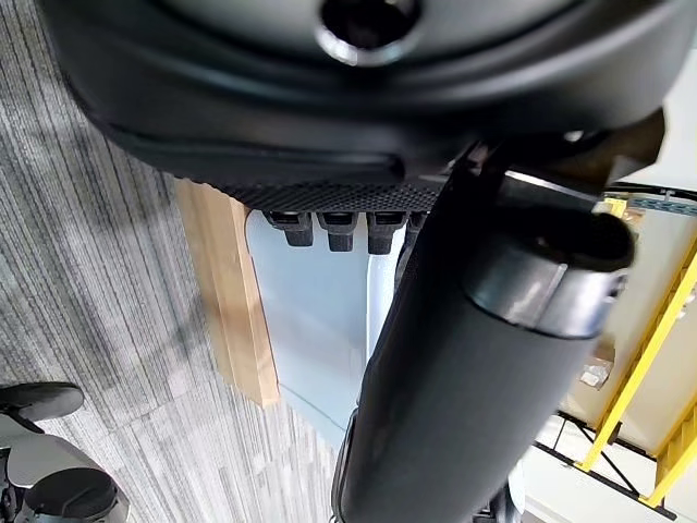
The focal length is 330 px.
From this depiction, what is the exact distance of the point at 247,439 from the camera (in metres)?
0.896

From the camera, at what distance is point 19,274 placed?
456 mm

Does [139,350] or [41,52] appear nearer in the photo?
[41,52]

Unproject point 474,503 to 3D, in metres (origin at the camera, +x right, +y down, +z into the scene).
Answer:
(0.025, 0.051, 0.073)

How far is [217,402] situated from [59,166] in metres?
0.562

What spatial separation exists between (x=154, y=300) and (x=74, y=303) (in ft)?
0.365

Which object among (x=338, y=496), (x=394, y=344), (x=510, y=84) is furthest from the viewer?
(x=338, y=496)

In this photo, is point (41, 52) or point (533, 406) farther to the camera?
point (41, 52)

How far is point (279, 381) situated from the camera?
2.214 ft

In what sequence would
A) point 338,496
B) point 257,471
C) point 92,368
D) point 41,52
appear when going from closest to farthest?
point 338,496
point 41,52
point 92,368
point 257,471

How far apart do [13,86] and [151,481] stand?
0.752 m

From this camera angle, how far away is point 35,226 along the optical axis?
45.4 cm

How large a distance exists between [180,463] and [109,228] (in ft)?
1.830

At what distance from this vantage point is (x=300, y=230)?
0.158 meters

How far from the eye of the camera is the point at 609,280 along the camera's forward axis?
1.78 inches

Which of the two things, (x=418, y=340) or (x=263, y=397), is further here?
(x=263, y=397)

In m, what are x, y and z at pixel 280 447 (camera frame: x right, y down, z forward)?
(-0.255, 0.528, 1.017)

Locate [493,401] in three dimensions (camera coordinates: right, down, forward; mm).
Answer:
(22, 22, 57)

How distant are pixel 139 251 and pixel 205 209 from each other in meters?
0.141

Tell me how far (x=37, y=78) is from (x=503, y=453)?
627 millimetres

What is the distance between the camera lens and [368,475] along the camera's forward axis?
7.7 cm

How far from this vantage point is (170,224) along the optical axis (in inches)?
22.90

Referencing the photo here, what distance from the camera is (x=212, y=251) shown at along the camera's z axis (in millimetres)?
564
